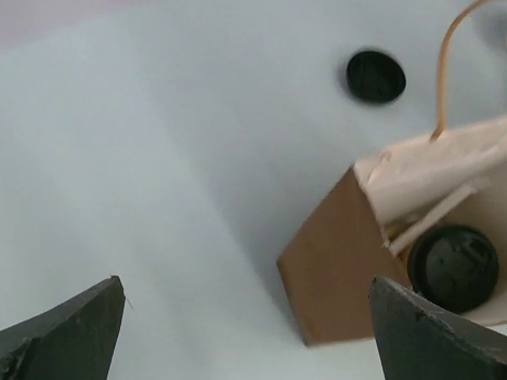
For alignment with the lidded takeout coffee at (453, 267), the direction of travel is right.
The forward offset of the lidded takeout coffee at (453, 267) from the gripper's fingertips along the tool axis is 0.155 meters.
